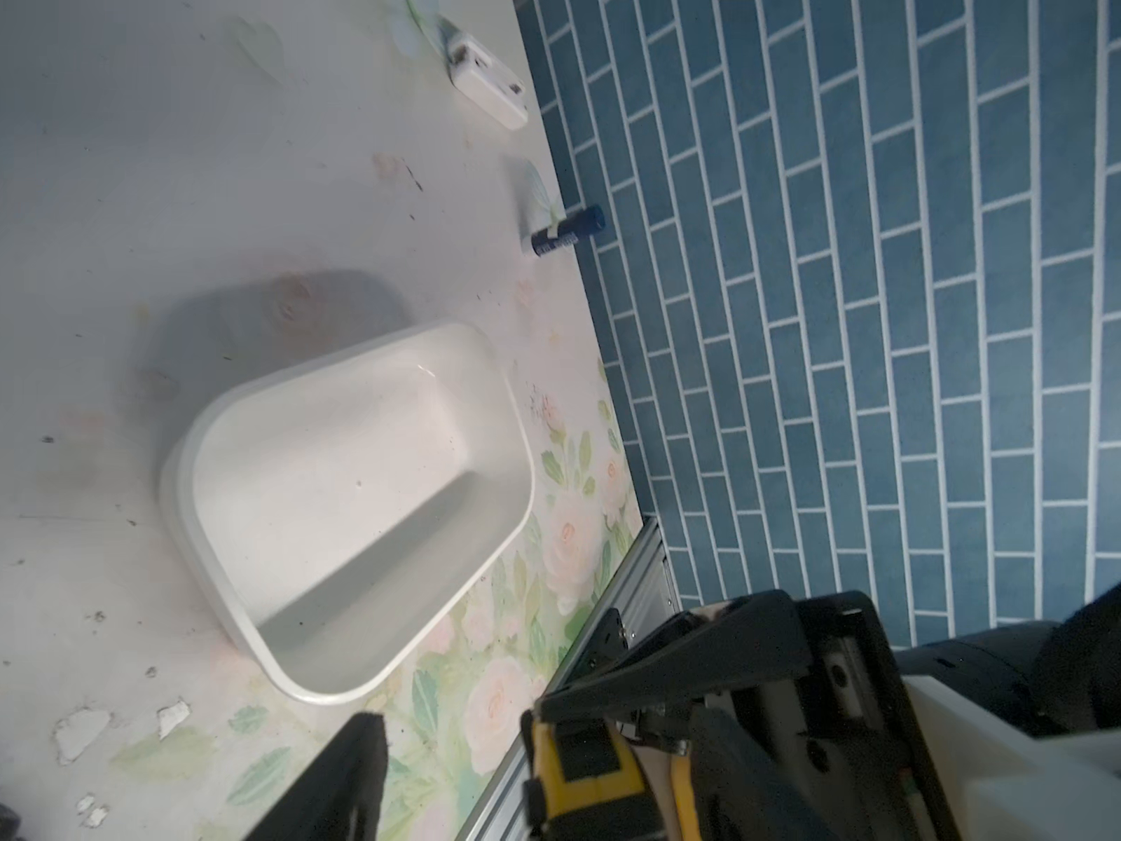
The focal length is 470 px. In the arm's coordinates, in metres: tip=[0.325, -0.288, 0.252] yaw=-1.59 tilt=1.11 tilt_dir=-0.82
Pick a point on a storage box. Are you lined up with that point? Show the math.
Storage box: at (352, 510)
Spot straight below the gripper: (132, 625)
Error right in the image ~ 0.113 m
Error up in the image ~ 0.058 m
Image right, in the arm's axes = (cos(yaw), sin(yaw)) = (cos(-1.59), sin(-1.59)) = (-0.019, -1.000)
Image up, in the arm's axes = (-sin(yaw), cos(yaw)) = (1.000, -0.019)
Move = error right * image right + error up * image up = 0.113 * (-0.019, -1.000) + 0.058 * (1.000, -0.019) = (0.056, -0.114) m
New position = tip + move = (0.325, -0.288) + (0.056, -0.114) = (0.381, -0.402) m
Distance to move = sqrt(0.056**2 + (-0.114)**2) = 0.127 m
Lined up (within 0.02 m)? 0.127 >= 0.02, so no
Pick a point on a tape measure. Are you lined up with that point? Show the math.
Tape measure: at (586, 772)
Spot straight below the gripper: (132, 625)
Error right in the image ~ 0.047 m
Error up in the image ~ -0.028 m
Image right, in the arm's axes = (cos(yaw), sin(yaw)) = (cos(-1.59), sin(-1.59)) = (-0.019, -1.000)
Image up, in the arm's axes = (-sin(yaw), cos(yaw)) = (1.000, -0.019)
Move = error right * image right + error up * image up = 0.047 * (-0.019, -1.000) + (-0.028) * (1.000, -0.019) = (-0.029, -0.046) m
New position = tip + move = (0.325, -0.288) + (-0.029, -0.046) = (0.296, -0.334) m
Distance to move = sqrt((-0.029)**2 + (-0.046)**2) = 0.054 m
Lined up (within 0.02 m)? 0.054 >= 0.02, so no
